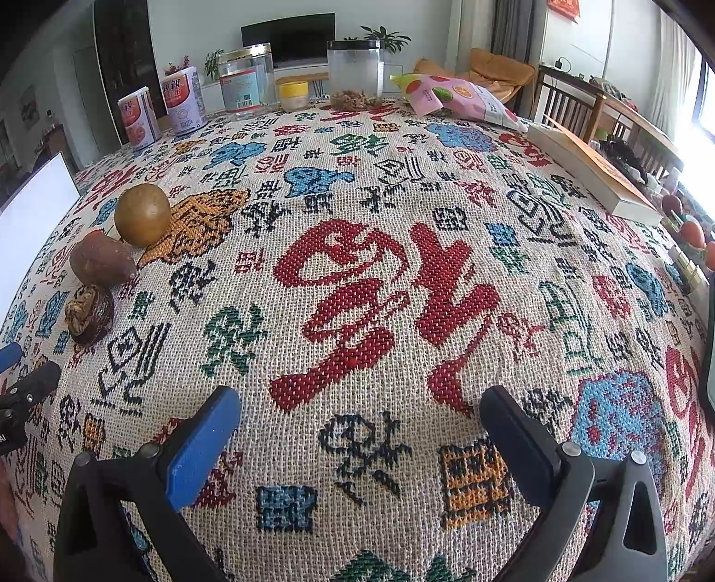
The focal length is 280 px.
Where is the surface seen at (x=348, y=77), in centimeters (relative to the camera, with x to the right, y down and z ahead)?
(-1.4, -31.8, 33.4)

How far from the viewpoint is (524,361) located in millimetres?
116

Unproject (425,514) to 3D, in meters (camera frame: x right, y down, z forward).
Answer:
(0.025, 0.082, 0.078)

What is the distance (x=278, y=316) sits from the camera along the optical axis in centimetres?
13.5

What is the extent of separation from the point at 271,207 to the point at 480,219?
0.145 meters

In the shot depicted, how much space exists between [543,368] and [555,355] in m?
0.012

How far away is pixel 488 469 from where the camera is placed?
8.7cm

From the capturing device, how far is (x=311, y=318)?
0.134m

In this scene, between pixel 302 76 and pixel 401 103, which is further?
pixel 302 76

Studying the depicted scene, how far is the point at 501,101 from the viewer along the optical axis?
4.412 feet

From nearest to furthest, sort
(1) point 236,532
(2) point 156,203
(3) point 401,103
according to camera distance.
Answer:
(1) point 236,532 < (2) point 156,203 < (3) point 401,103

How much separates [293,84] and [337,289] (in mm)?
387

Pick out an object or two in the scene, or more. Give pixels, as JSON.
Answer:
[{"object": "bench", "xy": [592, 116]}]

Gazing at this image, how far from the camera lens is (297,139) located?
0.286 meters

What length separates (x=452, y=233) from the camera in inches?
6.90

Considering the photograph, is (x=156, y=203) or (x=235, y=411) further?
(x=156, y=203)

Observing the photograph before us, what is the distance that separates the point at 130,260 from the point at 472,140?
369mm

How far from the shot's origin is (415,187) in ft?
0.619
